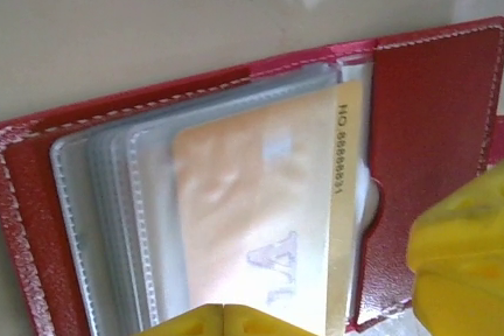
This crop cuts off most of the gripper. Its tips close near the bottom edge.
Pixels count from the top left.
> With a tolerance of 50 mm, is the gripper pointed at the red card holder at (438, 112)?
no
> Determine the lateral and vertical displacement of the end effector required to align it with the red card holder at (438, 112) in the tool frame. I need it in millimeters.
right by 68 mm, up by 22 mm
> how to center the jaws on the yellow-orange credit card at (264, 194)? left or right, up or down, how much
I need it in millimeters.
right by 9 mm, up by 19 mm
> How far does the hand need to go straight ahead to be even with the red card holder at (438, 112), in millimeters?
67 mm
